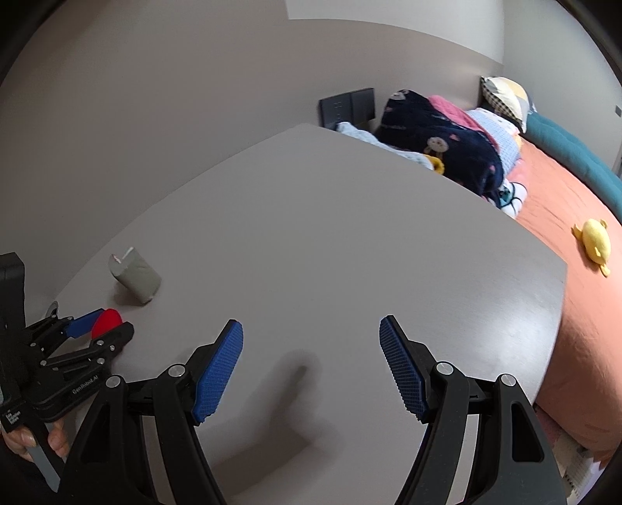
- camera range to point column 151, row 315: 0.195 metres
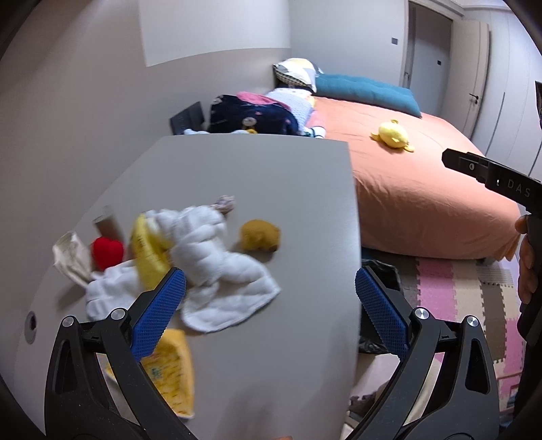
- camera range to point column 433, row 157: 0.958 metres
